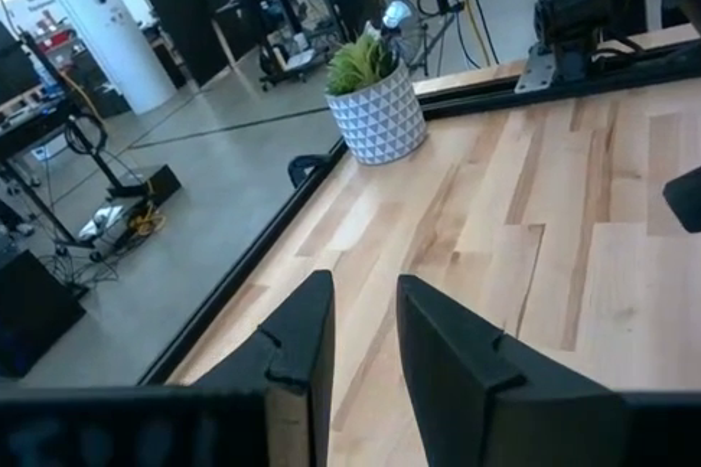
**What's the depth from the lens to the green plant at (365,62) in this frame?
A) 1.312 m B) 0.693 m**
B)

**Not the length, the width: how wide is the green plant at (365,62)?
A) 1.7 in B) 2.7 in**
B)

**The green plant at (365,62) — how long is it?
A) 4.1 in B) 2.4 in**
A)

